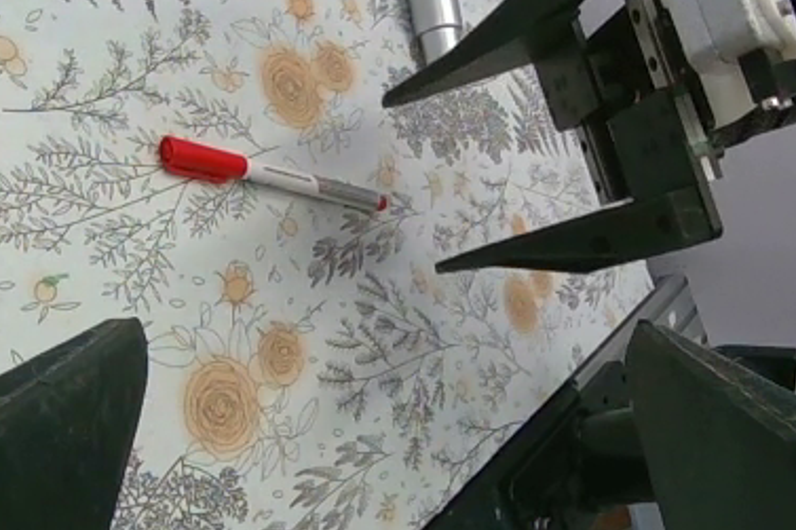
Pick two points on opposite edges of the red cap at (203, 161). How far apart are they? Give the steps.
Actual size ≈ 4.1 cm
Edge pixels: (159, 153), (246, 170)
Size in pixels = √((246 - 159)² + (170 - 153)²) = 89 px
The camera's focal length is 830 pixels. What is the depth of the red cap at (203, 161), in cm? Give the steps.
Depth = focal length · actual size / size in pixels = 830 · 4.1 / 89 = 38.2 cm
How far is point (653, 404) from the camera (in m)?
0.14
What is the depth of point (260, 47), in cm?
42.0
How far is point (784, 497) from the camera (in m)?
0.09
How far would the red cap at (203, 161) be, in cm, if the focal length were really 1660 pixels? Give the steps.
Depth = focal length · actual size / size in pixels = 1660 · 4.1 / 89 = 76.5 cm
